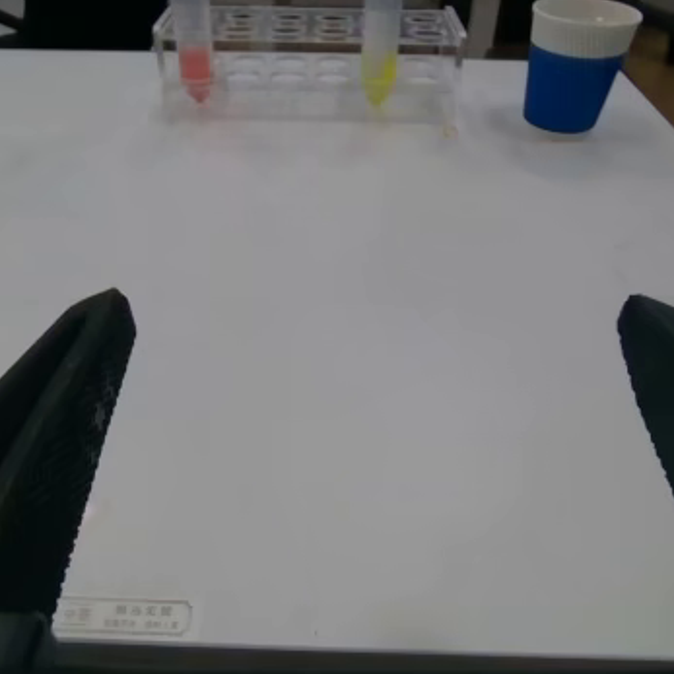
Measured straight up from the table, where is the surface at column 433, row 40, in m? Its height is 0.055 meters.
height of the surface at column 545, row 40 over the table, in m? Its height is 0.073 meters.
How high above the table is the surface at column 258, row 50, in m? Its height is 0.047 meters.
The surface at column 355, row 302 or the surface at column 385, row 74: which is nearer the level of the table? It's the surface at column 355, row 302.
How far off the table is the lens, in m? The camera is at 0.227 meters.
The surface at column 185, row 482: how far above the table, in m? It's 0.000 meters up.
